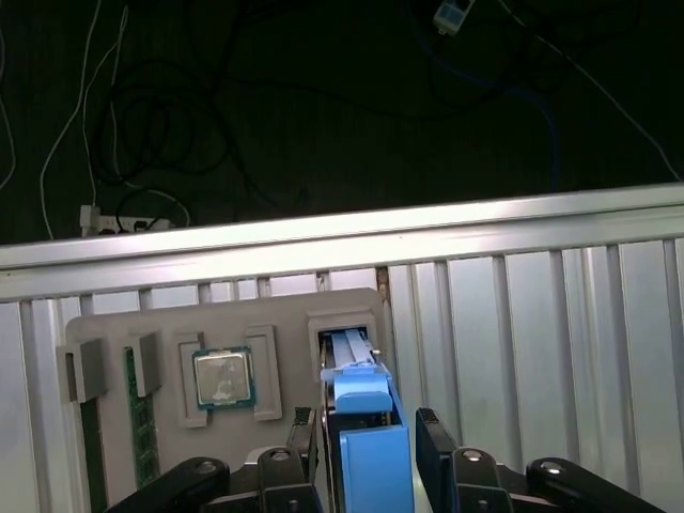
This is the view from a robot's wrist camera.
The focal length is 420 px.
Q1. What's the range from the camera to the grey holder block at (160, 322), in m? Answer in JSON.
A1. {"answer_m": 0.272}

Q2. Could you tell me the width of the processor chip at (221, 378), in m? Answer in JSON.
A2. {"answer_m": 0.037}

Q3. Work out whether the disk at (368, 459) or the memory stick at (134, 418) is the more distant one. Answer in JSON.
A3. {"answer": "memory stick"}

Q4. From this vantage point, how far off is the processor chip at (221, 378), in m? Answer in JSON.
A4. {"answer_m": 0.262}

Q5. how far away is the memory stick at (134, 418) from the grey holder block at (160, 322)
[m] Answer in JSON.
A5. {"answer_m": 0.059}

